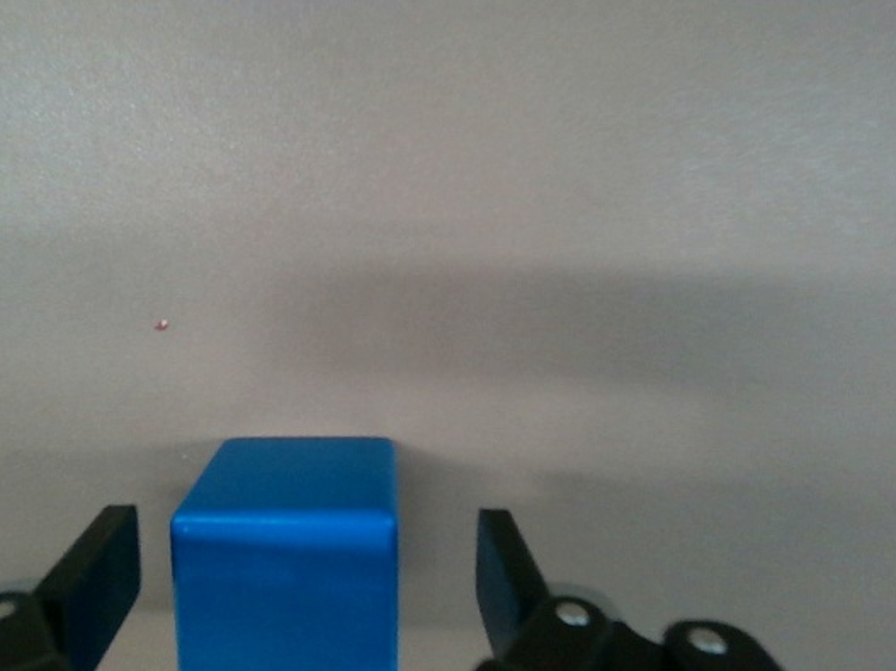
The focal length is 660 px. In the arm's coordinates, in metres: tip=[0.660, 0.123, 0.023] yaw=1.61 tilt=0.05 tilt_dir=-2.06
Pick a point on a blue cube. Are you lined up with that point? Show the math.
Blue cube: pixel (288, 571)
Going straight down, the gripper lands at: (314, 532)
Gap right in the picture ≈ -0.003 m
Gap up in the picture ≈ -0.001 m
Picture right, in the arm's axes = (cos(yaw), sin(yaw)) = (cos(1.61), sin(1.61)) = (-0.039, 0.999)
Picture up, in the arm's axes = (-sin(yaw), cos(yaw)) = (-0.999, -0.039)
Move = gap right * picture right + gap up * picture up = -0.003 * (-0.039, 0.999) + (-0.001) * (-0.999, -0.039) = (0.001, -0.003) m
New position = tip + move = (0.660, 0.123) + (0.001, -0.003) = (0.661, 0.120) m
Distance to move = sqrt(0.001^2 + (-0.003)^2) = 0.003 m
Lined up (within 0.02 m)? 0.003 < 0.02, so yes
